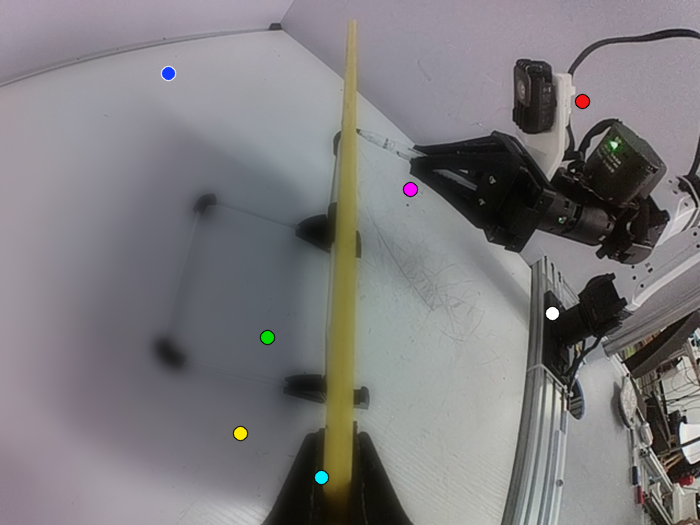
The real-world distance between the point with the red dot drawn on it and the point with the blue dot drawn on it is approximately six hundred fifty-three millimetres.
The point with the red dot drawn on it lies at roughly five hundred twenty millimetres from the camera.
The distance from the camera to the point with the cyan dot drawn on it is seventy millimetres.
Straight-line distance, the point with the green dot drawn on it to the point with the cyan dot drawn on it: two hundred thirty-one millimetres.
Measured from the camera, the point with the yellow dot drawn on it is two hundred thirty-seven millimetres away.
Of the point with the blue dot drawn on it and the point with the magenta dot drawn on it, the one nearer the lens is the point with the blue dot drawn on it.
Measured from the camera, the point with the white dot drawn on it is five hundred eighty-seven millimetres away.
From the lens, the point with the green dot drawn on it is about two hundred ninety-three millimetres away.
